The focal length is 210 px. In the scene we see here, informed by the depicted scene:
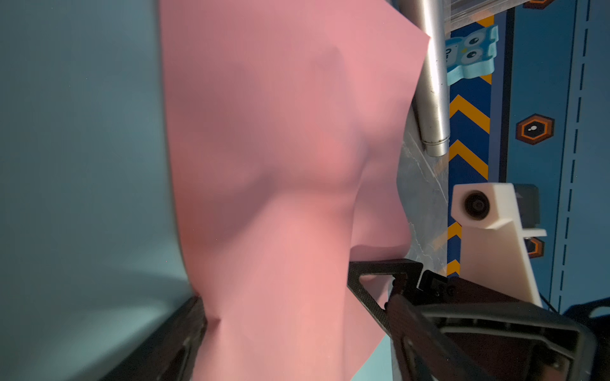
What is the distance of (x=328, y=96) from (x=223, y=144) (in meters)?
0.065

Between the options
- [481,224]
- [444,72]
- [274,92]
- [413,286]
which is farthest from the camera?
[444,72]

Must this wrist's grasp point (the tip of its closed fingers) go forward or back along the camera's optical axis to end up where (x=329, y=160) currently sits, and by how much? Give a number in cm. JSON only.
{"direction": "forward", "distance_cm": 3.3}

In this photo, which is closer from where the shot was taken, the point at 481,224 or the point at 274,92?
the point at 274,92

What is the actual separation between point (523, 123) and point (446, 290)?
377mm

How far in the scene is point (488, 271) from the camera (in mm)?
165

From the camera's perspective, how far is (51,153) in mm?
65

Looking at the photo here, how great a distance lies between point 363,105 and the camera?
155mm

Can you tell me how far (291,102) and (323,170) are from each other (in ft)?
0.131

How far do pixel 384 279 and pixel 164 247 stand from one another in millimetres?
187

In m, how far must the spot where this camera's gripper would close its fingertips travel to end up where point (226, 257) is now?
0.040

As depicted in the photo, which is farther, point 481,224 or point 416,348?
point 481,224

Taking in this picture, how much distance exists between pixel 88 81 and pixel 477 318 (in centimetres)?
19.1

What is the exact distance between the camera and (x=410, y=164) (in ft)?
0.870

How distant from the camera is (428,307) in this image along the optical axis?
11.0 centimetres

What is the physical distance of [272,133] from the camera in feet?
0.343

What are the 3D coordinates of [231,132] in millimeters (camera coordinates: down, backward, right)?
(-23, -96, -30)

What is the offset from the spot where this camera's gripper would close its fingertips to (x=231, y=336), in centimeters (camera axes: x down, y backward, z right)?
(1.8, -1.0, -3.3)

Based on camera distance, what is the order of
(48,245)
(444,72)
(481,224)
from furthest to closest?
(444,72) → (481,224) → (48,245)

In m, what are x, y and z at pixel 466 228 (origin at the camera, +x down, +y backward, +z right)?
(0.033, -0.181, 0.143)

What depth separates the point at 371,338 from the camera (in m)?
0.213

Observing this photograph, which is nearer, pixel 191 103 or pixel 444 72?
pixel 191 103

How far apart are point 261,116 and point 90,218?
0.240 ft

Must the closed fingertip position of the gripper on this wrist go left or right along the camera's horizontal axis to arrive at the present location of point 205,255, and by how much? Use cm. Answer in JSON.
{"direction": "left", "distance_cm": 4.2}

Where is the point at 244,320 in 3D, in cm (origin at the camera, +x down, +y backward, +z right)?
(6.4, -11.0, -2.8)

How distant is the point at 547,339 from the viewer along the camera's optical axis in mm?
107

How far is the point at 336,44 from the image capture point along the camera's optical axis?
0.123 meters
